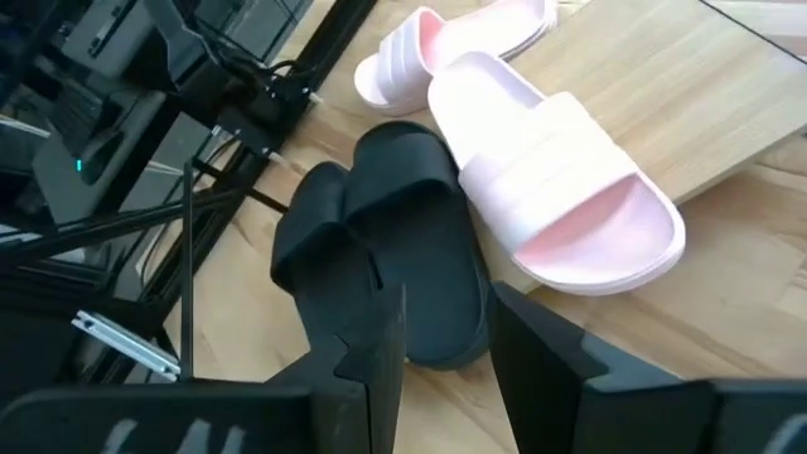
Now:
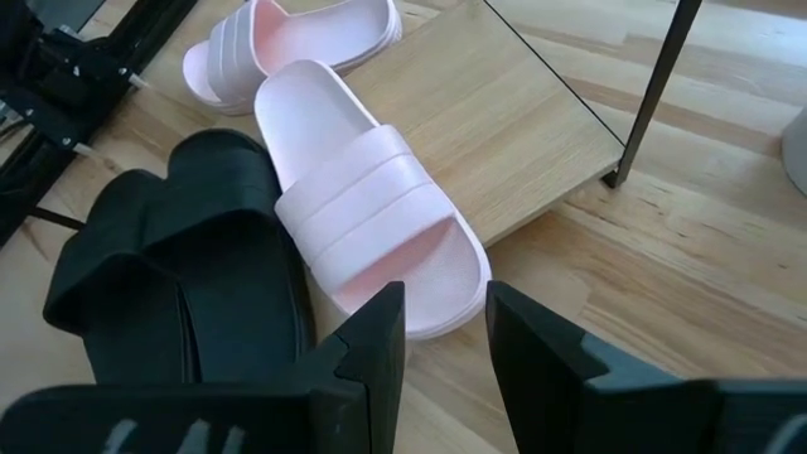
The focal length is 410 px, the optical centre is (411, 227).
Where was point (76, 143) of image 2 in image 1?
[271, 151]
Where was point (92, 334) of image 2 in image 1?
[300, 294]
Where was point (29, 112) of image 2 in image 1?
[237, 132]
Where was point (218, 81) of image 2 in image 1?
[388, 86]
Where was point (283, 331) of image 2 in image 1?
[465, 288]
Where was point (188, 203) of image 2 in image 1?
[380, 179]
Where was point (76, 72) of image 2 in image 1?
[273, 96]
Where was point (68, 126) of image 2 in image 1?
[266, 139]
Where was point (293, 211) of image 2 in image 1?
[475, 178]
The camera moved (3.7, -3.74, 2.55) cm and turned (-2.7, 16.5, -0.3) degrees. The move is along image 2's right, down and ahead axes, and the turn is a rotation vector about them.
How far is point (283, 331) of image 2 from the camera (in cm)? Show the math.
Same point in image 1: (465, 288)
Lens distortion: small
Without the rotation = (465, 288) rotated by (2.7, -16.5, 0.3) degrees = (346, 268)
Parallax in x = 346 − 283 = 63 px
Pixels from centre = 346 − 411 = -65 px
Depth = (focal length × move right − pixels from centre × move ahead) ÷ parallax = (410 × 3.7 − (-65) × 2.55) ÷ 63 = (1517 − (-165.75)) ÷ 63 = 1682.75 ÷ 63 = 26.7 cm
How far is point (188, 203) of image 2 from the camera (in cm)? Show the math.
Same point in image 1: (380, 179)
Lens distortion: small
Without the rotation = (380, 179) rotated by (2.7, -16.5, 0.3) degrees = (255, 155)
Parallax in x = 255 − 188 = 67 px
Pixels from centre = 255 − 411 = -156 px
Depth = (focal length × move right − pixels from centre × move ahead) ÷ parallax = (410 × 3.7 − (-156) × 2.55) ÷ 67 = (1517 − (-397.8)) ÷ 67 = 1914.8 ÷ 67 = 28.6 cm
